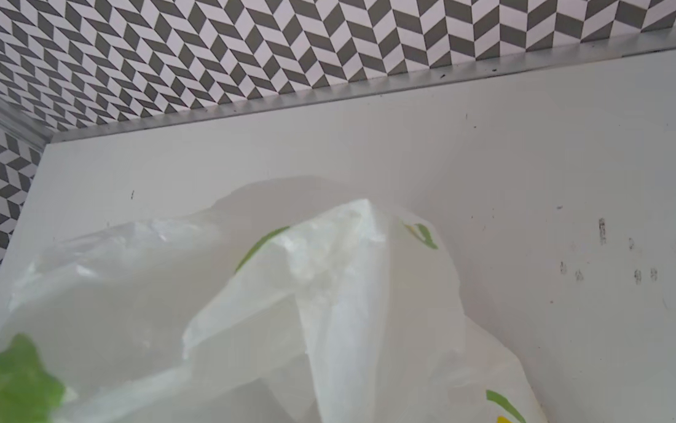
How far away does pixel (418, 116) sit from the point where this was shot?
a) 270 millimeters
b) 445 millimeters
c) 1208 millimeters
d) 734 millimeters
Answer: b)
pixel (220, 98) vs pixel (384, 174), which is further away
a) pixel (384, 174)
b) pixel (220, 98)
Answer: b)
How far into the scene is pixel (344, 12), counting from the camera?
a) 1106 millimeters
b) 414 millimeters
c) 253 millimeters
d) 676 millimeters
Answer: b)
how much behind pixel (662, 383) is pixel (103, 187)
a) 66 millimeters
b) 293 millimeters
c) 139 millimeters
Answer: b)
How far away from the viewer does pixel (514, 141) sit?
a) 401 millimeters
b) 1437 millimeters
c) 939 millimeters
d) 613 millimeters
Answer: a)
